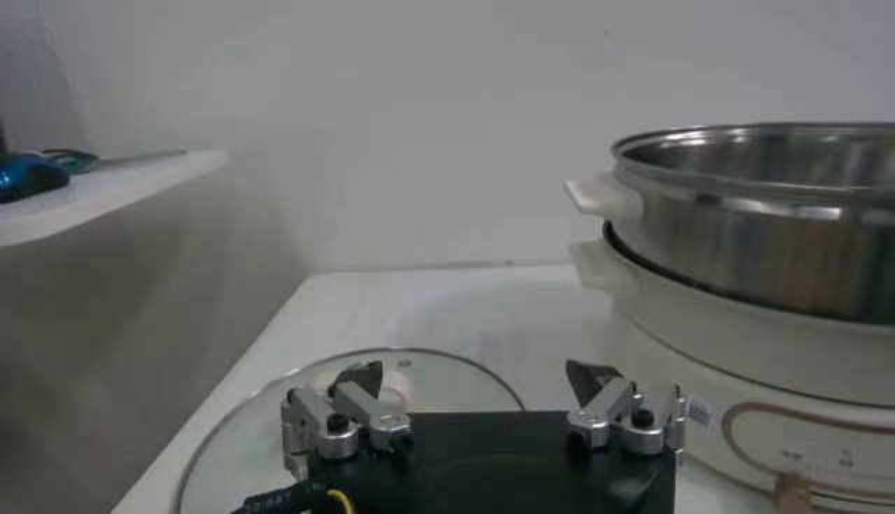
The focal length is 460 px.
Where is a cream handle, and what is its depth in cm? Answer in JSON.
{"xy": [604, 199], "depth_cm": 33.1}
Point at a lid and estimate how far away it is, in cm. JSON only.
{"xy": [434, 383], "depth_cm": 45.0}
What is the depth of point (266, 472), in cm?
36.4
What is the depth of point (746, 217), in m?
0.254
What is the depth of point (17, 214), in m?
0.328
